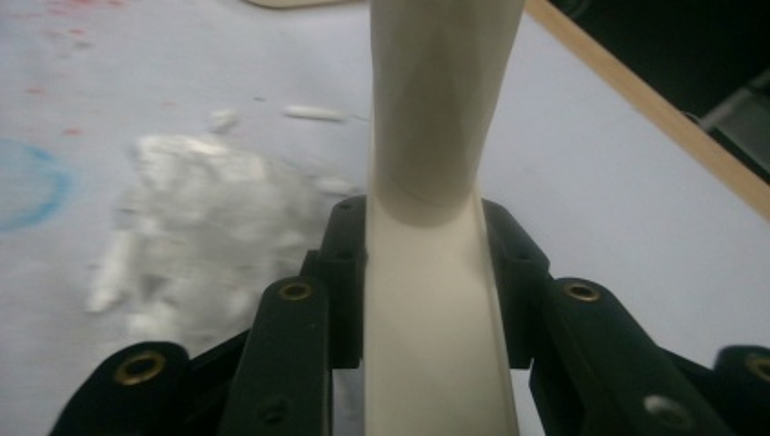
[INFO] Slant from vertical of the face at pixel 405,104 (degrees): 0
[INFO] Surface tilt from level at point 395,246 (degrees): 17
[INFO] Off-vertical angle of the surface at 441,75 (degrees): 7
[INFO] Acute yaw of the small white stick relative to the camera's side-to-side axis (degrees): 4
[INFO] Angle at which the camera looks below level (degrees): 54
